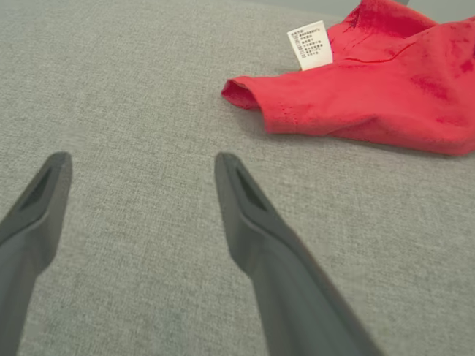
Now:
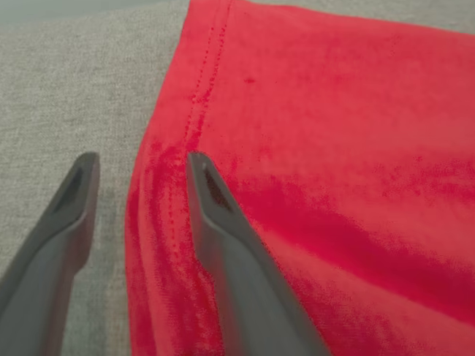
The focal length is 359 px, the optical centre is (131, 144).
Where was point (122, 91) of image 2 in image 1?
[268, 14]
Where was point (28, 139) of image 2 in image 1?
[230, 15]
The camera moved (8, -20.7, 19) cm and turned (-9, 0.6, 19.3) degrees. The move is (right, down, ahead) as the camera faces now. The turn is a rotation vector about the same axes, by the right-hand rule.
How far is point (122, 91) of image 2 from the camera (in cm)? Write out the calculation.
Match in image 1: (268, 14)
Lens distortion: small
Without the rotation = (268, 14) rotated by (9, -0.6, -19.3) degrees = (210, -95)
Disparity in y = -95 - 91 = -186 px
Pixels from centre = -95 - 144 = -239 px
Depth = (focal length · move down - pixels from centre · move ahead) / disparity = (359 · (-20.7) - (-239) · 19) / (-186) = (-7431.3 - (-4541)) / (-186) = -2890.3 / (-186) = 15.5 cm
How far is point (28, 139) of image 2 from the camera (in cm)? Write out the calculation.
Match in image 1: (230, 15)
Lens distortion: small
Without the rotation = (230, 15) rotated by (9, -0.6, -19.3) degrees = (172, -80)
Disparity in y = -80 - 139 = -219 px
Pixels from centre = -80 - 144 = -224 px
Depth = (focal length · move down - pixels from centre · move ahead) / disparity = (359 · (-20.7) - (-224) · 19) / (-219) = (-7431.3 - (-4256)) / (-219) = -3175.3 / (-219) = 14.5 cm
